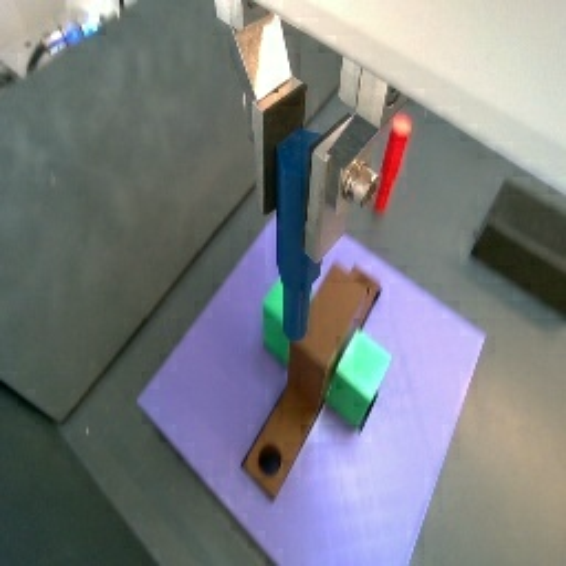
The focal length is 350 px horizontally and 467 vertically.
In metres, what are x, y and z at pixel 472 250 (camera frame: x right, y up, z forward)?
(0.245, 0.032, 0.430)

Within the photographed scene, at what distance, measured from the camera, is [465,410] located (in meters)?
0.351

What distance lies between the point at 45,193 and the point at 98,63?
116 millimetres

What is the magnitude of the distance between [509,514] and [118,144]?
0.469m

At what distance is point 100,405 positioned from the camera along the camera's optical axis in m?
0.353

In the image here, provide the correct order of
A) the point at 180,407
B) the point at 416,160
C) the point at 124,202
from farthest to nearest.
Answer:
1. the point at 416,160
2. the point at 124,202
3. the point at 180,407

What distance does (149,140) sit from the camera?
0.387 meters

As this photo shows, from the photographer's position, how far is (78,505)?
27.6cm

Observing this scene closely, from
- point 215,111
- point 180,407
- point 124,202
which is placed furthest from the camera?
point 215,111

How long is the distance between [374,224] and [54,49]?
1.753 feet

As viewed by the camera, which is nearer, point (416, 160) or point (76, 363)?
point (76, 363)

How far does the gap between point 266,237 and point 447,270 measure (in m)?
0.228

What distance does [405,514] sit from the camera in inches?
10.35

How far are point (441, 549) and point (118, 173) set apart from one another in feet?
1.360

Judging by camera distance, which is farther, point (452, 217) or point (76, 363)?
point (452, 217)

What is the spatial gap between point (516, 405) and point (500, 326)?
70 mm

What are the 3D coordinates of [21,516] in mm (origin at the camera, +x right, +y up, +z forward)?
(-162, -110, 218)

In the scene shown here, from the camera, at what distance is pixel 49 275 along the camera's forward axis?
1.086 ft

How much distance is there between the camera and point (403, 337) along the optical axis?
0.326 meters

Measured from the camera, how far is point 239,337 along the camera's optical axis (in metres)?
0.326

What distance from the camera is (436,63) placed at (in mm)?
62

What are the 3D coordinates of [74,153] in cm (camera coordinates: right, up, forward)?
(-20.2, 9.9, 34.2)

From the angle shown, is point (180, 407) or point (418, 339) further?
point (418, 339)
